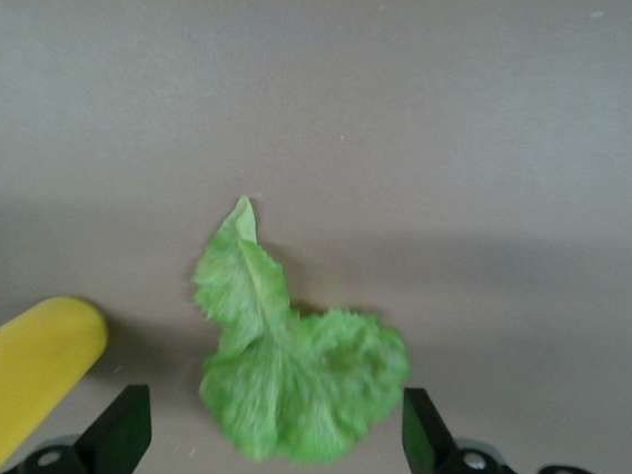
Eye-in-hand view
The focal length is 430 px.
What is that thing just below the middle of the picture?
It is a green lettuce leaf with frilly edges.
What is the distance between the camera and the spot at (x=250, y=122) (centimetres)? Format: JSON
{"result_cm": 24.2}
how far is it the green lettuce leaf near (x=284, y=373) to the spot at (x=540, y=214)
Give it in centimetres. Format: JSON
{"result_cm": 18.1}
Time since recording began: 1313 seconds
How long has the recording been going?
1313 seconds
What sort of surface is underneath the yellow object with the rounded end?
The yellow object is on a plain, greyish-brown surface.
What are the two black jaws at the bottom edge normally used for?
They are normally used for gripping and picking things up.
